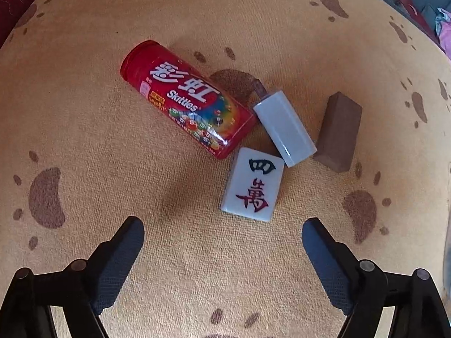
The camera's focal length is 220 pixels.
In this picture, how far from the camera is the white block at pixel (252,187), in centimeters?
12.4

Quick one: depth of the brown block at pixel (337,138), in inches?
5.7

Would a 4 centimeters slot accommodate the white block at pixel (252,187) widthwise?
yes

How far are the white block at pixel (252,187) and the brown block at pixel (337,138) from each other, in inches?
3.0

